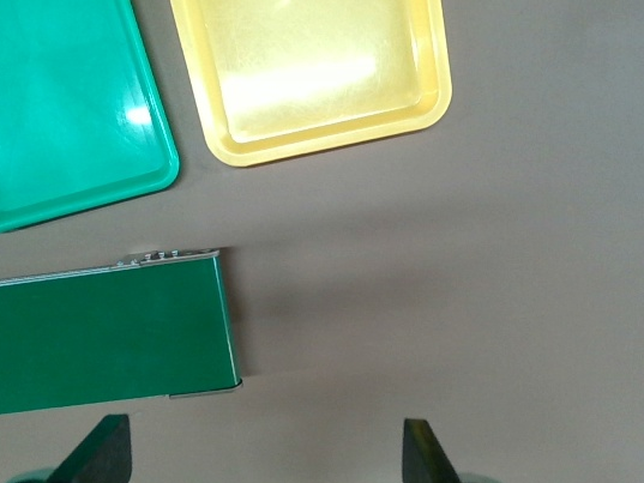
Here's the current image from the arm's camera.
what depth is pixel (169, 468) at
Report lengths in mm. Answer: 604 mm
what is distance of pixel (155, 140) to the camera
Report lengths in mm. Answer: 518 mm
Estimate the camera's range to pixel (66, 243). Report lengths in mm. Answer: 538 mm
